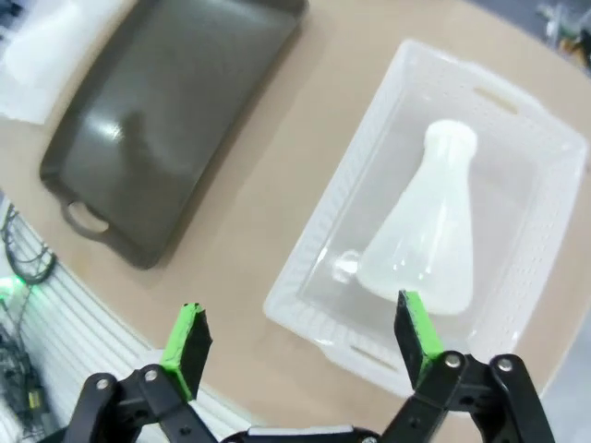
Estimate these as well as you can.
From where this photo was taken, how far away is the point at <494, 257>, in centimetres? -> 31.2 centimetres
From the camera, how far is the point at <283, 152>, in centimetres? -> 36.4 centimetres
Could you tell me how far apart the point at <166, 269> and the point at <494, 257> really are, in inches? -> 14.7 inches
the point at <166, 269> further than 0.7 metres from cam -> no
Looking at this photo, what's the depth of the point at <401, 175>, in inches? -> 13.3 inches
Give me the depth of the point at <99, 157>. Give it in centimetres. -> 40.8 centimetres
